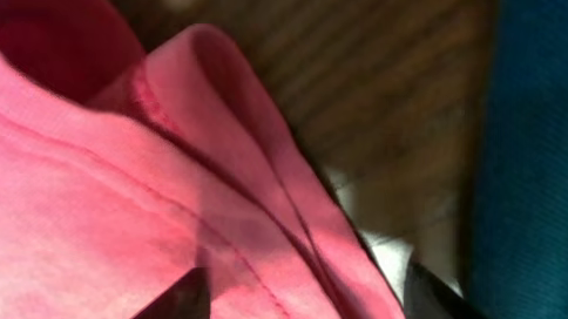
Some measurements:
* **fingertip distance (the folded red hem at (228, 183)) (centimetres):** 3.5
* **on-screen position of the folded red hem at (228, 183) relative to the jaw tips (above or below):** above
